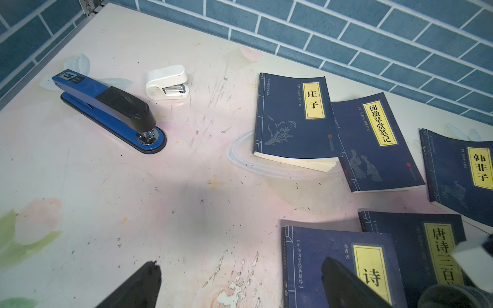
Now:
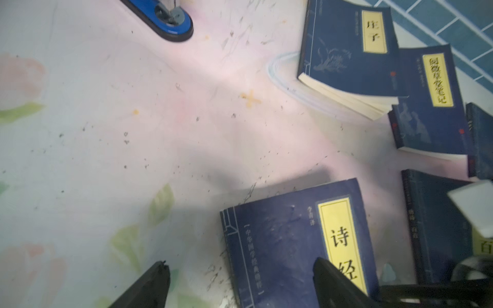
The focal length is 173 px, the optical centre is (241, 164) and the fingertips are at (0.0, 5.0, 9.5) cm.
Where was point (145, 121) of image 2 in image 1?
[133, 224]
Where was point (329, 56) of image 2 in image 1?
[277, 130]
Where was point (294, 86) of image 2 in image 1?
[251, 161]
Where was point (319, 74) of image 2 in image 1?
[270, 147]
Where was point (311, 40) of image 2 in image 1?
[262, 120]
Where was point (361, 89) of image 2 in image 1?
[305, 154]
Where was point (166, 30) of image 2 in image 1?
[145, 149]
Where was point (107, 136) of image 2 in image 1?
[105, 244]
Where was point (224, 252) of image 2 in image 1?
out of view
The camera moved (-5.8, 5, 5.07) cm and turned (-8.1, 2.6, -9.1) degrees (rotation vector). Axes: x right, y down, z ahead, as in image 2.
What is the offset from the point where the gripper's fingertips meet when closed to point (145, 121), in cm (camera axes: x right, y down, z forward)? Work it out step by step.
Match in image 1: (133, 224)
Lens distortion: small, but non-square pixels can throw off triangulation
Estimated depth ~ 14.8 cm
Right of the camera ~ -8.2 cm
Down from the camera ~ -3.5 cm
Offset = (right, down, depth) - fingertips = (-8.2, -3.5, 14.8) - (0.0, 5.0, 9.5) = (-8.2, -8.5, 5.3) cm
Would the fingertips close on that exact spot? no
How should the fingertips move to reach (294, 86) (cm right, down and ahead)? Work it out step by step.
Match in image 1: (251, 161)
Lens distortion: small, but non-square pixels can throw off triangulation
Estimated depth ~ 21.4 cm
Right of the camera ~ 6.7 cm
Down from the camera ~ -9.1 cm
Offset = (right, down, depth) - fingertips = (6.7, -9.1, 21.4) - (0.0, 5.0, 9.5) = (6.7, -14.1, 11.9) cm
Would the fingertips close on that exact spot? no
